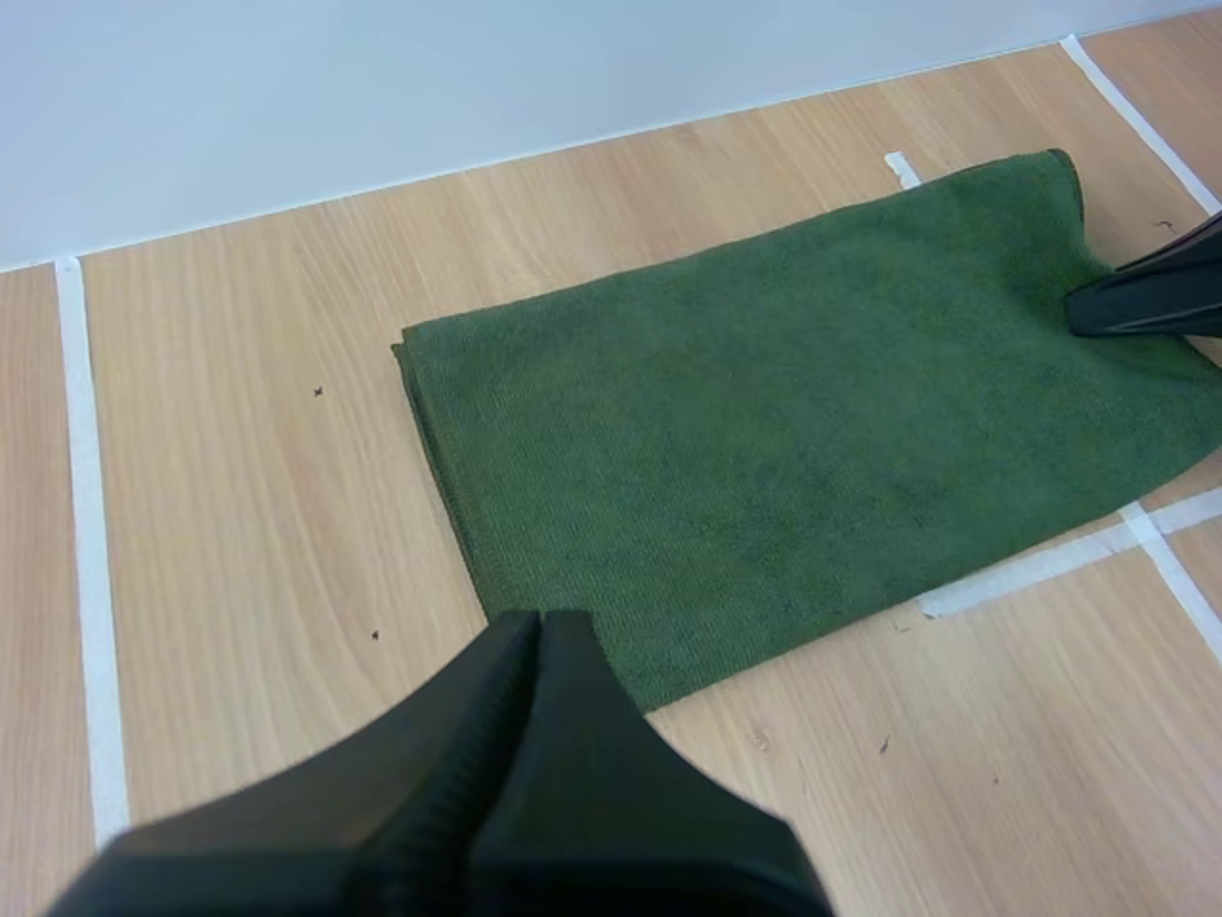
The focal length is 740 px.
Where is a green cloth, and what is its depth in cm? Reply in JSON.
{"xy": [736, 447], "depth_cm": 33.8}
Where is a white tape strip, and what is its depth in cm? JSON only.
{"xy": [104, 717], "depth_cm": 28.4}
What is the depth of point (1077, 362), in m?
0.361
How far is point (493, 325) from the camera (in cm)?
34.7
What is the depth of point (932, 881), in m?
0.274
